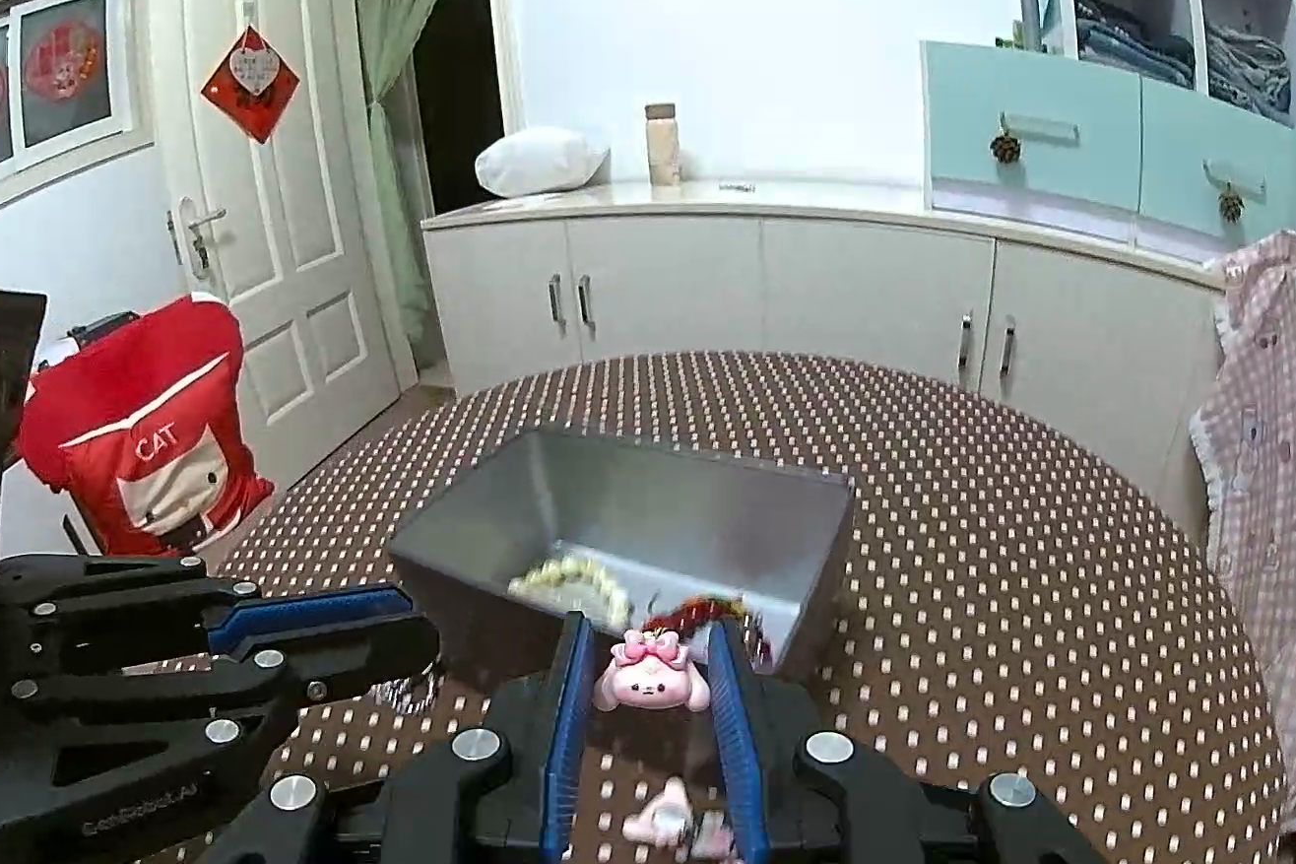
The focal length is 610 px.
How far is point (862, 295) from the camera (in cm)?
87.8
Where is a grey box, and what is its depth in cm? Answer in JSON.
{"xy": [679, 521], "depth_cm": 24.9}
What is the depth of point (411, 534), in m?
0.208
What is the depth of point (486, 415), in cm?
43.3
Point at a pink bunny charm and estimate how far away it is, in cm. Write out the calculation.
Position in the image: (651, 673)
Opposite edges: (651, 708), (652, 632)
Span in the image = √((652 − 651)² + (708 − 632)²) = 76 px
Actual span ≈ 1.5 cm
Distance = focal length × actual span / span in the image = 610 × 1.5 / 76 = 12.0 cm
